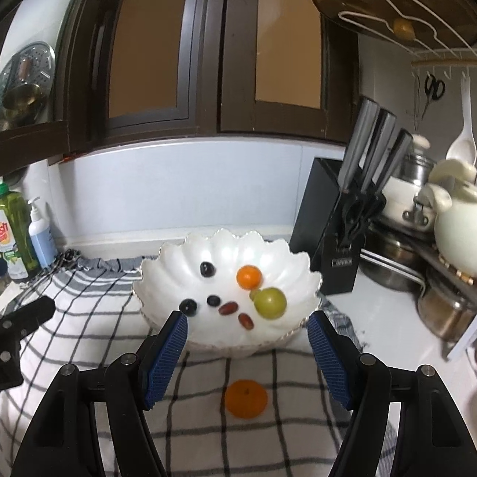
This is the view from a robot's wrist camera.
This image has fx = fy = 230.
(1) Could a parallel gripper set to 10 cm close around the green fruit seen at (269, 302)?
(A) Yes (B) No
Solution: A
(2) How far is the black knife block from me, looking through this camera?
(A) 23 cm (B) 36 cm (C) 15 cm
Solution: B
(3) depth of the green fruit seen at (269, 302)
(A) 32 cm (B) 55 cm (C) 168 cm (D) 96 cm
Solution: A
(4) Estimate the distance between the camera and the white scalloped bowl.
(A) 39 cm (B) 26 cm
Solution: A
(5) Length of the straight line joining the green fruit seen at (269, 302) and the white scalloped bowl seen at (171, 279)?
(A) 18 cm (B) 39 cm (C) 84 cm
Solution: A
